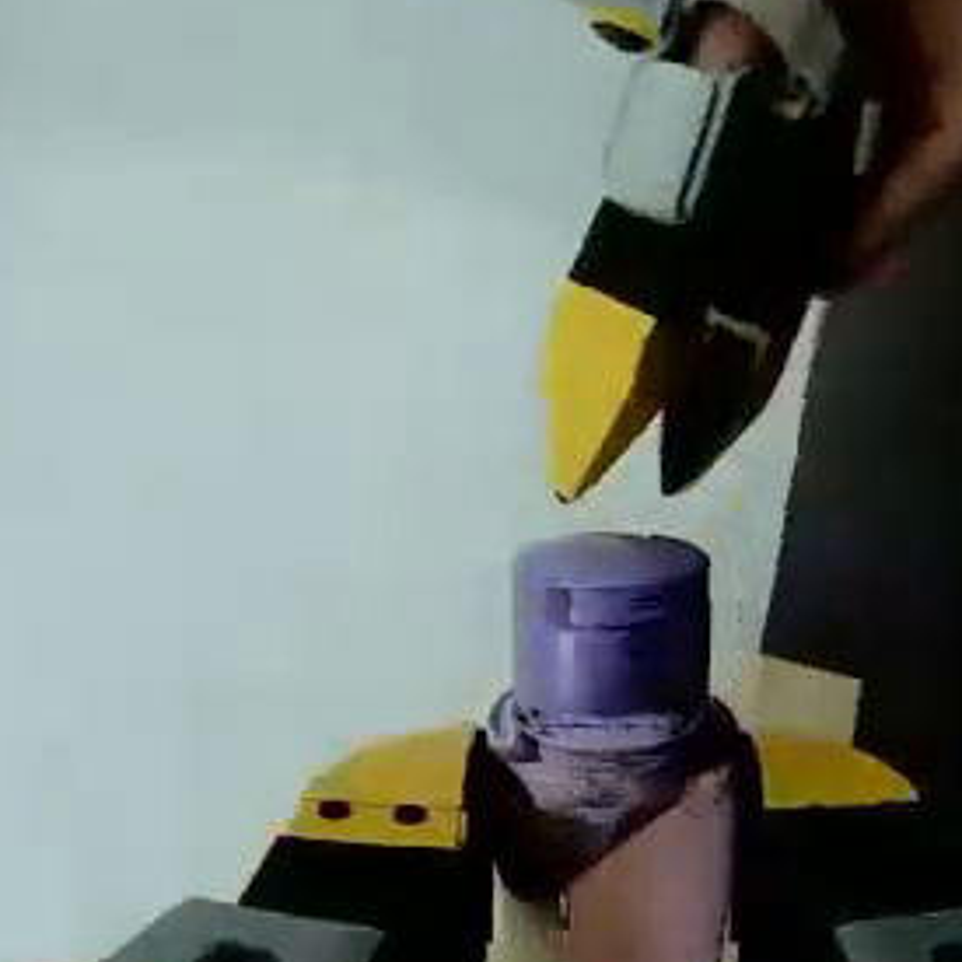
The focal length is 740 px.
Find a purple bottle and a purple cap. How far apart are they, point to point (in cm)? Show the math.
Purple bottle: pixel (610, 729), depth ≈ 8.7 cm
Purple cap: pixel (610, 606), depth ≈ 8.8 cm
Gap in the image plane ≈ 1.7 cm
Depth gap = 8.8 - 8.7 = 0.1 cm
Total distance = √(gap in the image plane² + depth gap²) = √(1.7² + 0.1²) = 1.7 cm
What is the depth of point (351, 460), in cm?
58.1
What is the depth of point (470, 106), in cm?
61.5
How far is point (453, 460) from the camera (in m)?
0.59
